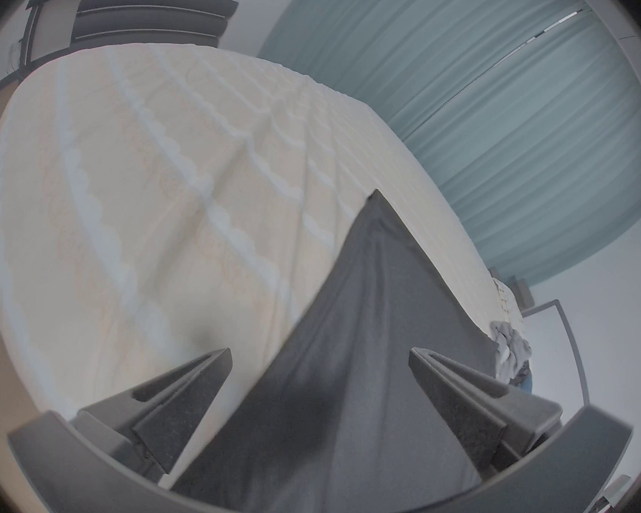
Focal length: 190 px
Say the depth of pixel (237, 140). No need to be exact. It's roughly 17 cm from the lens.
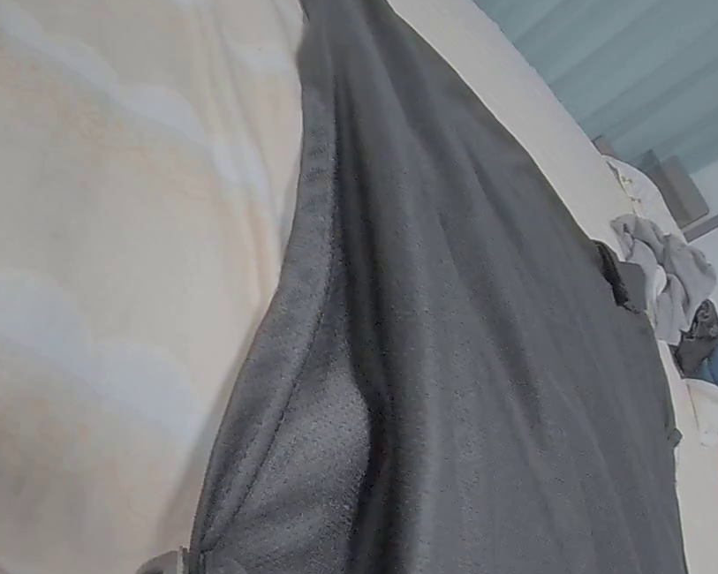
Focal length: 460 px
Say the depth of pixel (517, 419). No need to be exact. It's roughly 21 cm from the lens.
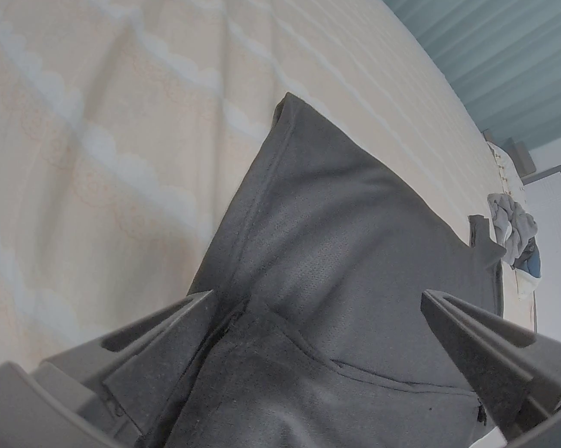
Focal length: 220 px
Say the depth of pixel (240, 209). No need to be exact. It's roughly 13 cm from the lens.
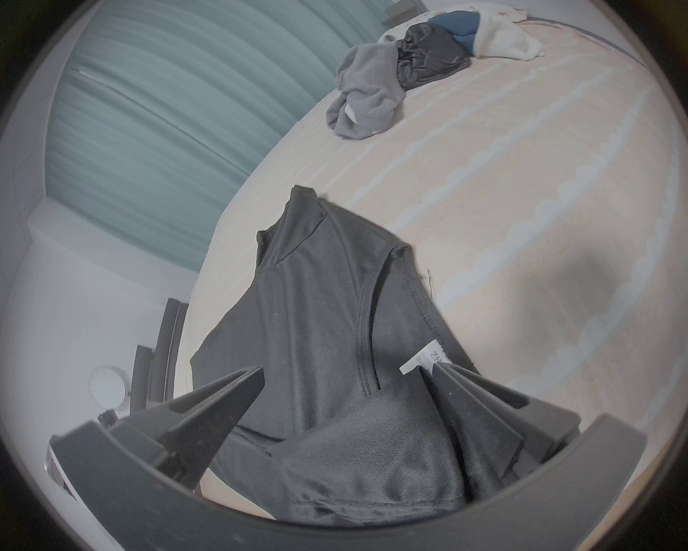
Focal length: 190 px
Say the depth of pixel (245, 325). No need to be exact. It's roughly 27 cm from the lens.
